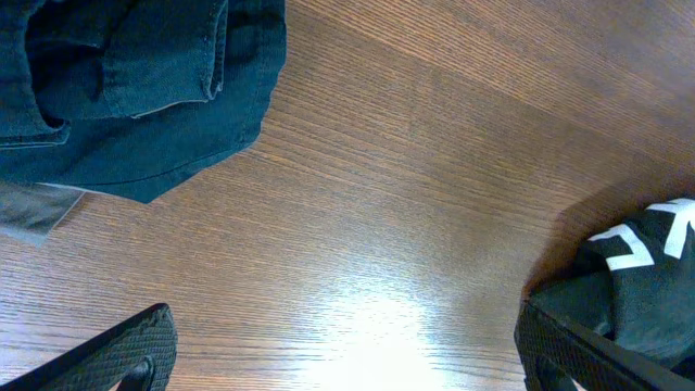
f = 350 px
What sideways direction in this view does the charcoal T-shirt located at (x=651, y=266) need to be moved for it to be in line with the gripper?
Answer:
left
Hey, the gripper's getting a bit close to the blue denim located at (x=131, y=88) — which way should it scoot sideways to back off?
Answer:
right
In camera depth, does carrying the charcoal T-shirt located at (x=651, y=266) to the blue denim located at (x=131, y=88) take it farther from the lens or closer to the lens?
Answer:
closer
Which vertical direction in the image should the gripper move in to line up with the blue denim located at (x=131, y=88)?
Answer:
up
